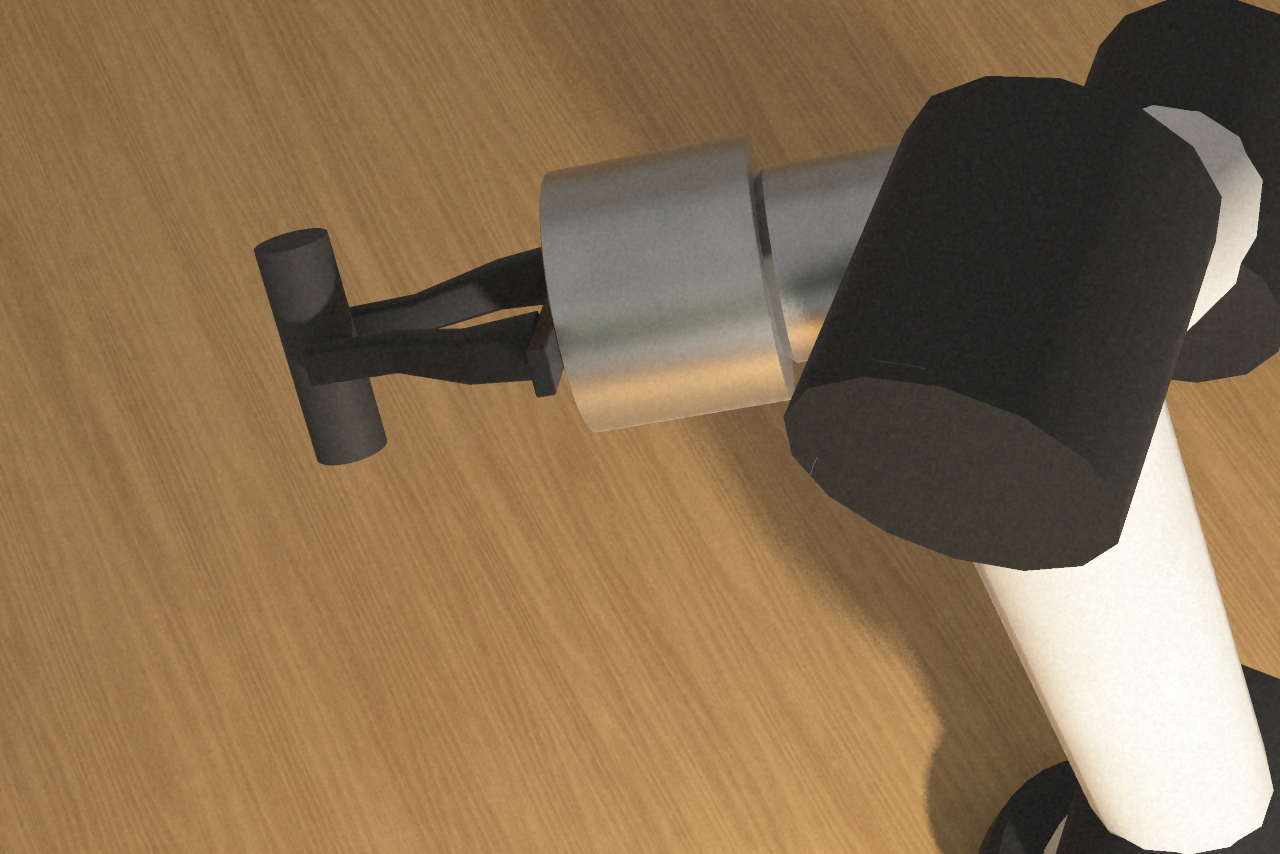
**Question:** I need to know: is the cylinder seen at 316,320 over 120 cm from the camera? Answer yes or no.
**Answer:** No.

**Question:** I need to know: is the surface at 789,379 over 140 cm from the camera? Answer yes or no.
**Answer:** No.

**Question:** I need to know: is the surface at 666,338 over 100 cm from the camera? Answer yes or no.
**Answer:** No.

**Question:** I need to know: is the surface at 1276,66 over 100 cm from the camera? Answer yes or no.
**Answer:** No.

